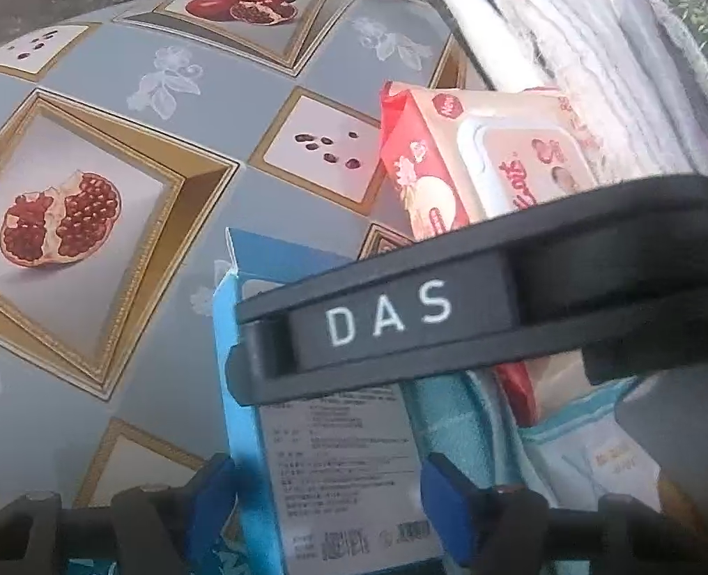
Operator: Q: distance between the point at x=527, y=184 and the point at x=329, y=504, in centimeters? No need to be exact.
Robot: About 17 cm.
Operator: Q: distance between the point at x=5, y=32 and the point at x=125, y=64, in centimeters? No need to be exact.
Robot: About 98 cm.
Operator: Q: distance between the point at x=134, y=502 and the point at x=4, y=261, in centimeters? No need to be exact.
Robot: About 18 cm.
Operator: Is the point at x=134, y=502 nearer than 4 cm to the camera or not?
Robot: No.
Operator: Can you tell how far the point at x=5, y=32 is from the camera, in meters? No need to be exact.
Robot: About 0.87 m.
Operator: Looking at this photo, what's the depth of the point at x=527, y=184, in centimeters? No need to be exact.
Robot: About 23 cm.
